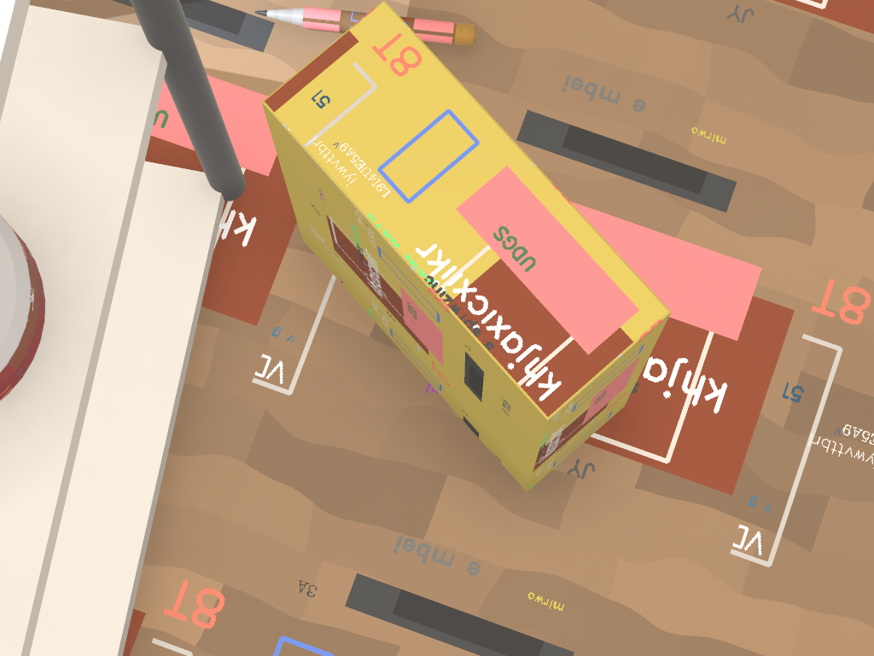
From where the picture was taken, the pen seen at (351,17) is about nine hundred eighty-eight millimetres away.
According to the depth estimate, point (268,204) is nine hundred eighty-one millimetres from the camera.
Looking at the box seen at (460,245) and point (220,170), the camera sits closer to the box seen at (460,245).
